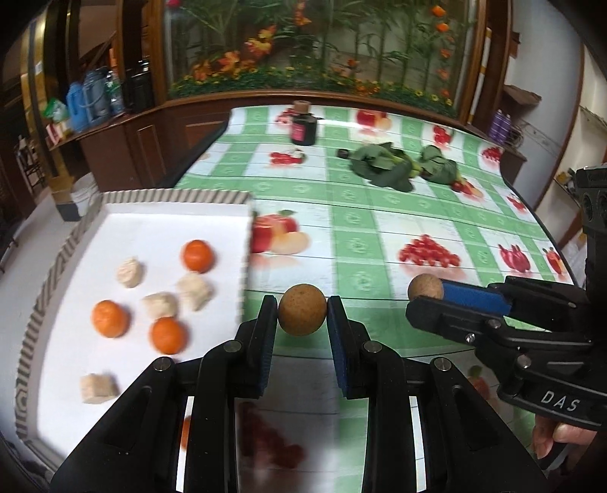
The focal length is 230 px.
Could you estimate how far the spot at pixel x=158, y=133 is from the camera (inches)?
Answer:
It's about 42in away.
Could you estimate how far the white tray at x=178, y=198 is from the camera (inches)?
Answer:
It's about 10in away.
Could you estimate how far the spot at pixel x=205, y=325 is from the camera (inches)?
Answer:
It's about 7in away.
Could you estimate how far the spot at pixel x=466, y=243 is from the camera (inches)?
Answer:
It's about 11in away.
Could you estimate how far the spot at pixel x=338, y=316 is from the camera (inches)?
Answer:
It's about 4in away.
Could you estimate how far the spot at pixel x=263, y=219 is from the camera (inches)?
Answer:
It's about 11in away.
